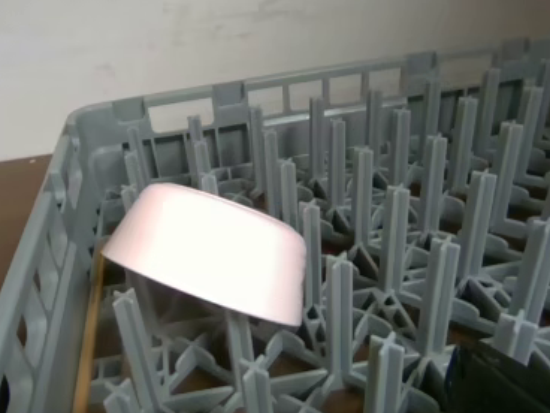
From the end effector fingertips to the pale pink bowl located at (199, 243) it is 14.1 centimetres.
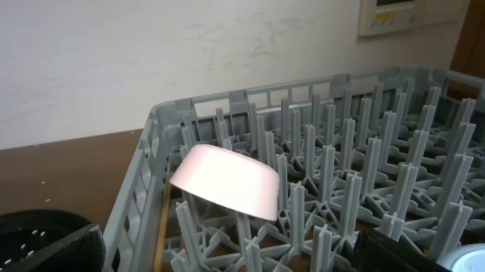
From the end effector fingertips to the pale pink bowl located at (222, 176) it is 14.1 centimetres.
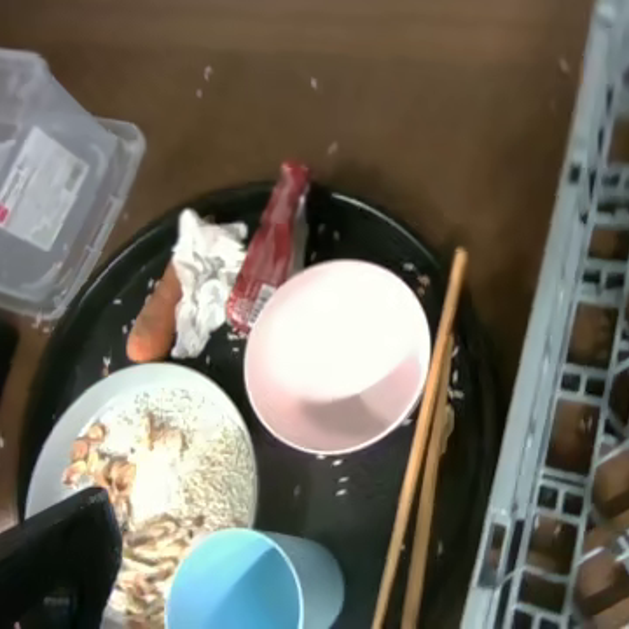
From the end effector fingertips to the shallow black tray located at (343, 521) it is 28.1 centimetres.
